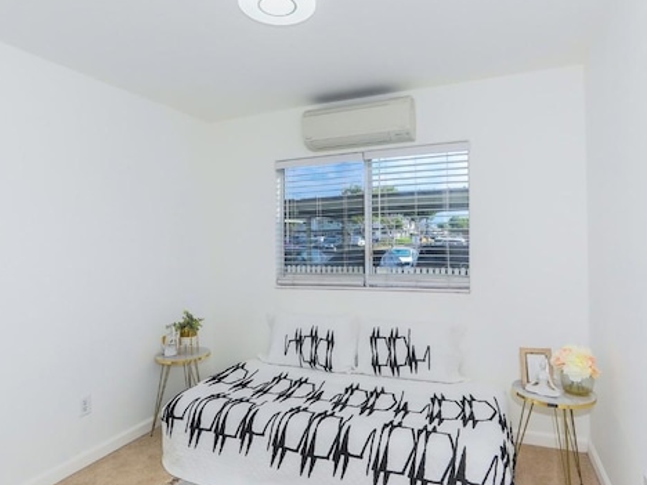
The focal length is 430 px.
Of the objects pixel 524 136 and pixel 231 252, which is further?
pixel 231 252

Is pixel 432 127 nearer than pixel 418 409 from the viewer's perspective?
No

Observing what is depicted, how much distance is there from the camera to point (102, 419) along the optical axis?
295 cm

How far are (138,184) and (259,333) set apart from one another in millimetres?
1567

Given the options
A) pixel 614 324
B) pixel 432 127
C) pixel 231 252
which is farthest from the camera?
pixel 231 252

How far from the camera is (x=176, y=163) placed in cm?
361

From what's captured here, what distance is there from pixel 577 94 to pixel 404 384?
2.21 meters

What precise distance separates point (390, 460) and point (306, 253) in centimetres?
186

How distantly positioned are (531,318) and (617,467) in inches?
38.3

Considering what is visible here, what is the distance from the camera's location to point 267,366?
324cm

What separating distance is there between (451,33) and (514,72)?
0.82 metres

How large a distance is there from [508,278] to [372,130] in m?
1.40

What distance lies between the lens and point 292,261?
12.1 ft

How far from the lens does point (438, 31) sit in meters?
2.29

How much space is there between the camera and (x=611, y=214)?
2181 mm

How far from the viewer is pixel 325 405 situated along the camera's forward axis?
2.54 m

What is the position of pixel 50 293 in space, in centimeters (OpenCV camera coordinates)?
(-165, 31, 262)

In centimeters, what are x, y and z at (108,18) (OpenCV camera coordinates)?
(-107, -112, 213)

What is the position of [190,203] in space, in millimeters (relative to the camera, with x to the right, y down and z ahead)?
(-1158, -339, 3746)

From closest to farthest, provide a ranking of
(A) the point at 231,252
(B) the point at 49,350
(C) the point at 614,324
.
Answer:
(C) the point at 614,324, (B) the point at 49,350, (A) the point at 231,252

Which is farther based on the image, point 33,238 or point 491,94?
point 491,94

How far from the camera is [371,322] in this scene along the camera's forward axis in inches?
126

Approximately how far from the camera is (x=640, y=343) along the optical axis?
5.86 feet
